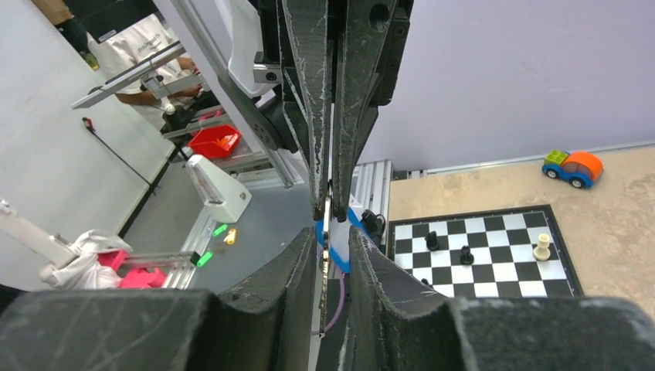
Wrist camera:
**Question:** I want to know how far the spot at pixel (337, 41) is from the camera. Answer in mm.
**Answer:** 142mm.

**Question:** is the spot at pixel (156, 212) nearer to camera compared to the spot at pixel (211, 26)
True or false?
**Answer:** False.

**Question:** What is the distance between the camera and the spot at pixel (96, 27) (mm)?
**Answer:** 913mm.

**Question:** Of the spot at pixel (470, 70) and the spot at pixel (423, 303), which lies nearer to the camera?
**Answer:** The spot at pixel (423, 303).

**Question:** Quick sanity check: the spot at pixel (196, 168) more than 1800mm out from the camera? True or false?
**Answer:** False.

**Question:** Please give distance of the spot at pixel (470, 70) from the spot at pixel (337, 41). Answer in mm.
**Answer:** 651mm.

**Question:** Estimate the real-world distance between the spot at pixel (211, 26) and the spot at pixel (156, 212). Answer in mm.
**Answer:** 2200mm.

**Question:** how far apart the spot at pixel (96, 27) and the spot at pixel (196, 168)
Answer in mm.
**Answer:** 503mm.

